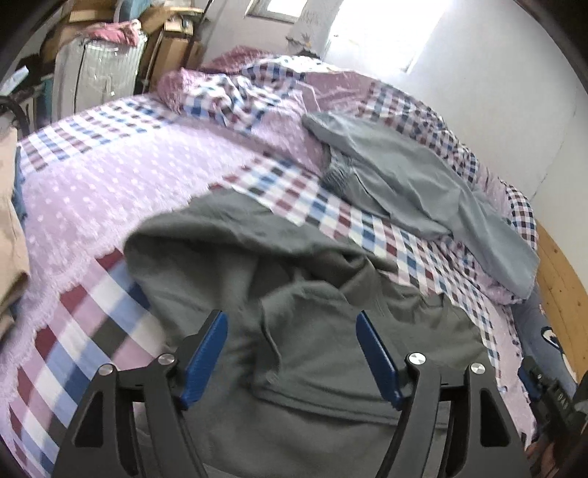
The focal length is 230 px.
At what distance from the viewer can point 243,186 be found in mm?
339

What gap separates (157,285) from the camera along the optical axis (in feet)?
0.480

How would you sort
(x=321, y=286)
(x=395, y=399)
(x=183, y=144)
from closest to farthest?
(x=395, y=399) < (x=321, y=286) < (x=183, y=144)

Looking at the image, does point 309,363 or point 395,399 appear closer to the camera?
point 395,399

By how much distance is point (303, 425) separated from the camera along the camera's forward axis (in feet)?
0.413

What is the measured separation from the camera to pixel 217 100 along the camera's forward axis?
437mm

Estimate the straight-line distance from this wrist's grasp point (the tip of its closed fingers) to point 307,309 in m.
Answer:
0.064

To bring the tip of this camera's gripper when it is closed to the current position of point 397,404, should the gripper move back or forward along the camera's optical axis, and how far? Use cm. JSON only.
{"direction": "back", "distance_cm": 7.1}

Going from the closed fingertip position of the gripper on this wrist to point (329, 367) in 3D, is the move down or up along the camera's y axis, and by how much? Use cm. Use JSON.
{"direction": "down", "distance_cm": 5.5}

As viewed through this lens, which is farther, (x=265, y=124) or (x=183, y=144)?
(x=265, y=124)

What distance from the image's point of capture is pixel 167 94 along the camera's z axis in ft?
1.474

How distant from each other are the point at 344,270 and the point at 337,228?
0.134 metres

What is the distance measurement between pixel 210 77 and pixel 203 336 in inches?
27.66

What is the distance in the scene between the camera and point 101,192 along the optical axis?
0.194 meters

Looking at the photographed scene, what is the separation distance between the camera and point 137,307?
5.51 inches

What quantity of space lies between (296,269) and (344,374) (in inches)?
4.31

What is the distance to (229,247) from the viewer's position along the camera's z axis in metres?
0.200

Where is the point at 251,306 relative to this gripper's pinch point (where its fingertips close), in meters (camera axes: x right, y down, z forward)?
(-0.032, 0.007, 0.051)

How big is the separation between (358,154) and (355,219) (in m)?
0.194

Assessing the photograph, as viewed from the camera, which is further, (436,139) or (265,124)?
(436,139)

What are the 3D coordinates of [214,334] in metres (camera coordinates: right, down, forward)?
(-0.035, 0.036, 0.096)

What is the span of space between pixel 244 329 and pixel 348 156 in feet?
1.554

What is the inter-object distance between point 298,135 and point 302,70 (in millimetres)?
370

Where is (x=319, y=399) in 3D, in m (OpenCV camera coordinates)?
(0.022, 0.106, 0.142)

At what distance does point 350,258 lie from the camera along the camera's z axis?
0.248 metres

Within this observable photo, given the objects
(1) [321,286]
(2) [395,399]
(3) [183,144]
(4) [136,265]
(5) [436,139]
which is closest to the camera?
(2) [395,399]

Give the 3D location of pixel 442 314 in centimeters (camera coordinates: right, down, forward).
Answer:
(25.3, 9.8, 30.4)
